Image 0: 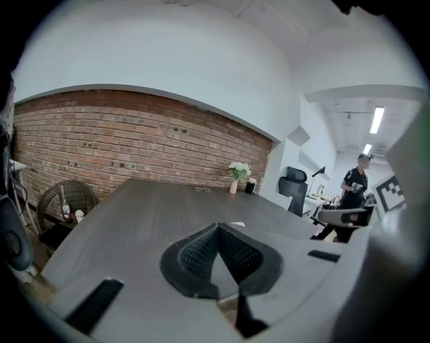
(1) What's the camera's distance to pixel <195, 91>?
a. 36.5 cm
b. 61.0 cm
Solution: b
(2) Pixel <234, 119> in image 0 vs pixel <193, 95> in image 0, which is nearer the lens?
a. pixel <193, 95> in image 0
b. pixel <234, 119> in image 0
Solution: a
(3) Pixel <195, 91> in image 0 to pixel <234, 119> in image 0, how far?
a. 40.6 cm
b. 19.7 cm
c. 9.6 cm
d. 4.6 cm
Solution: a
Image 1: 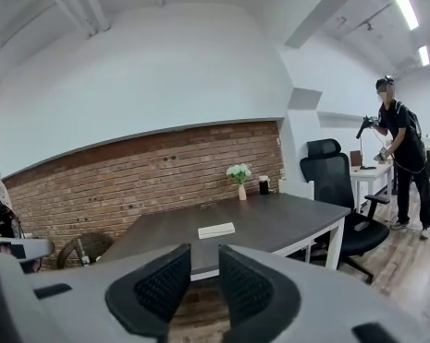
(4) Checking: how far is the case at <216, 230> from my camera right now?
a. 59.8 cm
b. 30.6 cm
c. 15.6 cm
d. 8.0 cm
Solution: a
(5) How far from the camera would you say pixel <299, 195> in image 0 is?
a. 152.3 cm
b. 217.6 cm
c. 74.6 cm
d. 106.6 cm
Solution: d
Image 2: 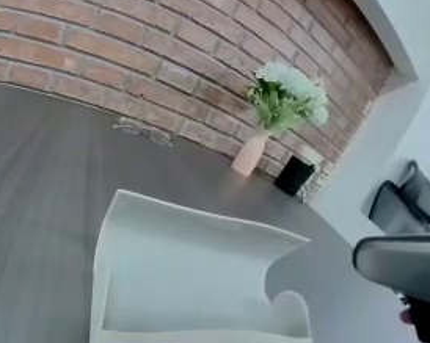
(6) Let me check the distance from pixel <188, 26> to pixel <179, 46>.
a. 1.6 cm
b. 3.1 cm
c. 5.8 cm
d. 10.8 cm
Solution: c
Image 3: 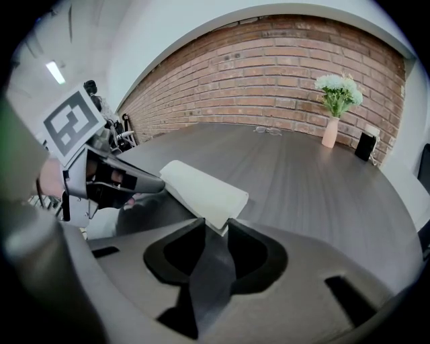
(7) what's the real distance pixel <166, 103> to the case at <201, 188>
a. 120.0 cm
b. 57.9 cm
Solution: a
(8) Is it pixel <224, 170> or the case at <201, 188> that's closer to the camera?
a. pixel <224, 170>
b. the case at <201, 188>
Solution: b
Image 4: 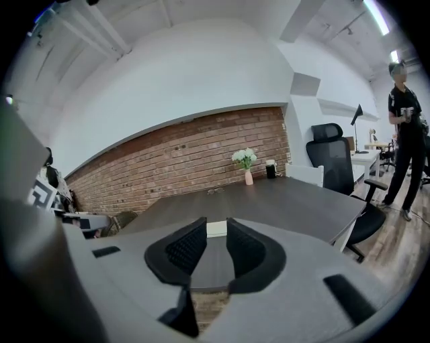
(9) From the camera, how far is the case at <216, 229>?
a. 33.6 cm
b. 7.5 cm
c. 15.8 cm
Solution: a
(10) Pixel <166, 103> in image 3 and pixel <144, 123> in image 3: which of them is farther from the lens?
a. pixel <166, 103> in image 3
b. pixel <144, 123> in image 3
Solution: b
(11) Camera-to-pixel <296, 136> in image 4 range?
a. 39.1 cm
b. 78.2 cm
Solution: b
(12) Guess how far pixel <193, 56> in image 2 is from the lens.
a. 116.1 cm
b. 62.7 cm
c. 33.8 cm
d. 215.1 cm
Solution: b
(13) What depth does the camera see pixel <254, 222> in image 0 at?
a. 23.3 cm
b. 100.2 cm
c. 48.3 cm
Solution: c
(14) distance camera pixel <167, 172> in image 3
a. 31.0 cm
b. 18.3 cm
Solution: b
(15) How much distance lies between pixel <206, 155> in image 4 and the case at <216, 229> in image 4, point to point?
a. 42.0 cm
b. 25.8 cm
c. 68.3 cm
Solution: c
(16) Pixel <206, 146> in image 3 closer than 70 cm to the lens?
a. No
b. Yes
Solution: b
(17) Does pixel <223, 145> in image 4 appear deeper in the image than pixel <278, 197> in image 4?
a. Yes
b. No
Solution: a
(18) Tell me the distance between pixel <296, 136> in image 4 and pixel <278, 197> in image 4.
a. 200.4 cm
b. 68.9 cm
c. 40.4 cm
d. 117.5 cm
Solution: b
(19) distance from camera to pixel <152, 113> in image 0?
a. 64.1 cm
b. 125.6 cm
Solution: a
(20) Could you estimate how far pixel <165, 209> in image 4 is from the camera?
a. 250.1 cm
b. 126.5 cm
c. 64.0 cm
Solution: c
